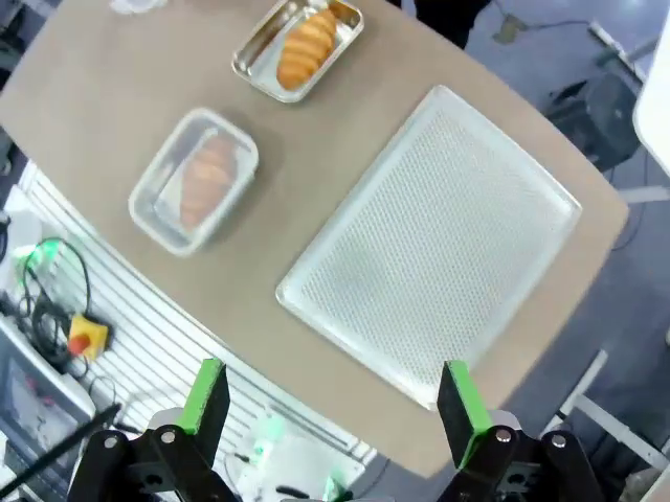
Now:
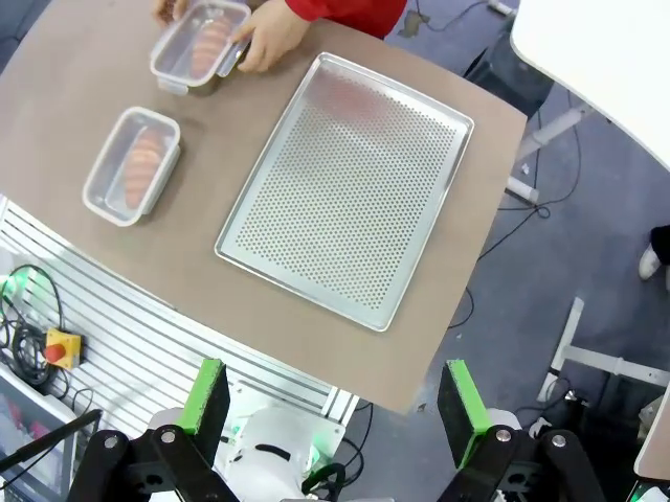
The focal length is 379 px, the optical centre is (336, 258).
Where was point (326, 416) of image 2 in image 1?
[348, 453]
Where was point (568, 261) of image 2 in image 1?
[604, 312]
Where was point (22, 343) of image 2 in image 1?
[43, 316]
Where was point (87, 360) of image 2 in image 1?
[111, 349]
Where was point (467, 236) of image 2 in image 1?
[539, 330]
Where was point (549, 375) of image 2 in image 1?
[555, 418]
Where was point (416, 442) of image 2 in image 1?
hidden
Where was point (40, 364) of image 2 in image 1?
[60, 340]
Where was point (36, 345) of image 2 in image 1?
[58, 321]
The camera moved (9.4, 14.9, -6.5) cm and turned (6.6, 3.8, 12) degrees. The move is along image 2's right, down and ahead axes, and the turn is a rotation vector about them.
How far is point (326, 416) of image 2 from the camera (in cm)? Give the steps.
In image 1: (348, 453)
Lens distortion: too large to triangulate
Depth ≈ 72.6 cm
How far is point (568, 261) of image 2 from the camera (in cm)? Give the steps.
In image 1: (604, 312)
Lens distortion: too large to triangulate
Depth ≈ 155.7 cm
